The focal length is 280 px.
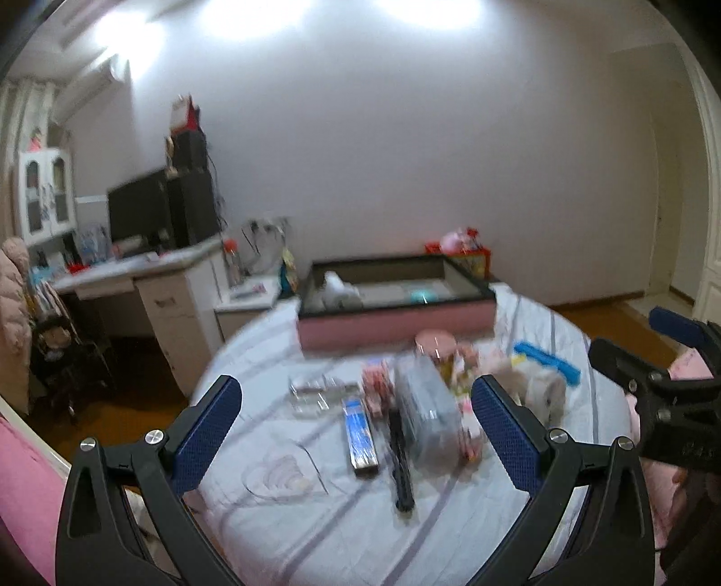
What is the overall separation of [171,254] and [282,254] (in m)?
0.616

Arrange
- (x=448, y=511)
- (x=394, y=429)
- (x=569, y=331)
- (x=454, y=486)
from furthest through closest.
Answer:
1. (x=569, y=331)
2. (x=394, y=429)
3. (x=454, y=486)
4. (x=448, y=511)

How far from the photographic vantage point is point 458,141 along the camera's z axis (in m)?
1.304

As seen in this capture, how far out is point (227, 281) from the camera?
1.390 metres

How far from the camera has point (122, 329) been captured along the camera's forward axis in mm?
1693

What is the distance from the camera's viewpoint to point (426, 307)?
35.5 cm

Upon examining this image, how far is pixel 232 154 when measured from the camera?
1275 mm

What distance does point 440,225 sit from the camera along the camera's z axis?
149.3 centimetres

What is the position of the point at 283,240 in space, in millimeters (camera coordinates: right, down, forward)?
(-383, -308, 1469)

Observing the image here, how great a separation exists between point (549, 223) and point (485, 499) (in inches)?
76.33

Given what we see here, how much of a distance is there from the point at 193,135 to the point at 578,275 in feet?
8.876

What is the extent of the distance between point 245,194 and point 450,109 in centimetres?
124.0

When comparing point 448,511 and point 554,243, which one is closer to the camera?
point 448,511

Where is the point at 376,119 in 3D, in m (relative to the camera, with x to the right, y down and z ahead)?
(0.123, -0.936, 1.252)

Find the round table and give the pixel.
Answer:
(450, 532)

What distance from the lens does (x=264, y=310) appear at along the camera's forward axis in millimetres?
1215

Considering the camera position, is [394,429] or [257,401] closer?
[394,429]

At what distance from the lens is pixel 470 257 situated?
1352 millimetres
